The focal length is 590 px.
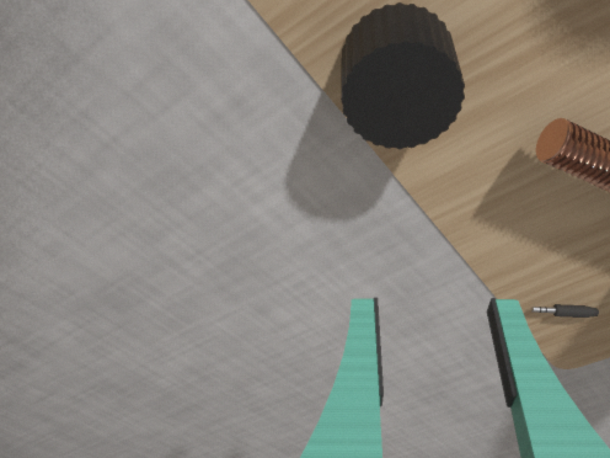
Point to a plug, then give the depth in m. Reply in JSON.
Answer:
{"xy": [568, 310], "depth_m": 0.338}

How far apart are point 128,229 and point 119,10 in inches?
4.77

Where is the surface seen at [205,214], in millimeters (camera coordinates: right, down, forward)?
(-51, -7, 307)

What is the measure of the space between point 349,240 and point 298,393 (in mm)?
160

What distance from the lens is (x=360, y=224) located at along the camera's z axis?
307 millimetres

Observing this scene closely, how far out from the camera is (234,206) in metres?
0.30

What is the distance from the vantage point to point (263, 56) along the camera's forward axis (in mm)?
244

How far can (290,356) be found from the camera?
39.4 centimetres

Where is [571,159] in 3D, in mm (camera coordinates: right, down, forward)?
(108, -28, 236)

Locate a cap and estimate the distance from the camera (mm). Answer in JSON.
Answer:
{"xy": [400, 76], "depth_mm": 212}

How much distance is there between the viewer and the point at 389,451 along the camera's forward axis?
1.589 ft

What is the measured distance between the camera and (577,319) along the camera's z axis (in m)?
0.35

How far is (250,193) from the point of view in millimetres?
296

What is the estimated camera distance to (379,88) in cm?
21.5

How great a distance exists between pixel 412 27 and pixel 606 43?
8.3cm
